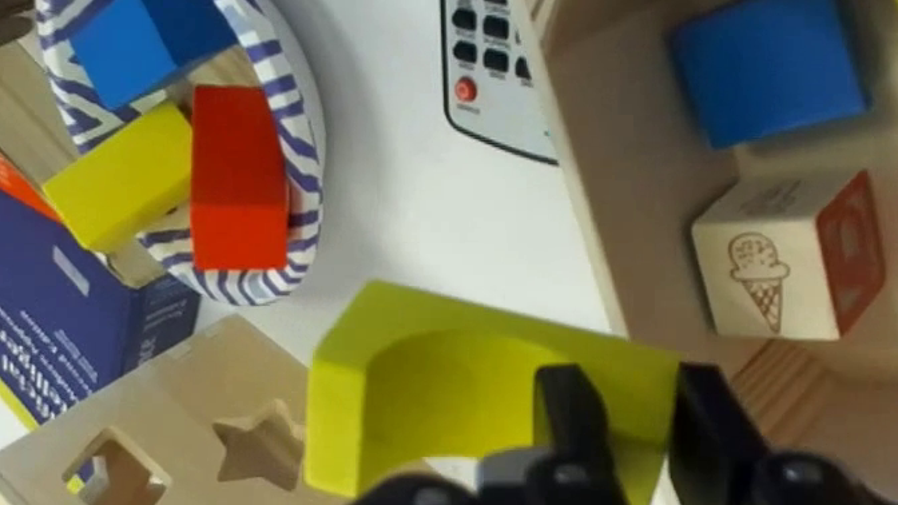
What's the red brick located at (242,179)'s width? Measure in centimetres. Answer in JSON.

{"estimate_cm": 3.0}

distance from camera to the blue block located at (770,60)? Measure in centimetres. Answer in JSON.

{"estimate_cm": 21.1}

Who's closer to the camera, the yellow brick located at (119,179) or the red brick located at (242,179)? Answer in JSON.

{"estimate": "red brick"}

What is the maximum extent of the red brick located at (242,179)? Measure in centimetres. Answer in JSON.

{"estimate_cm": 6.5}

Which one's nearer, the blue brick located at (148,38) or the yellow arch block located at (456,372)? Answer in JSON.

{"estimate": "yellow arch block"}

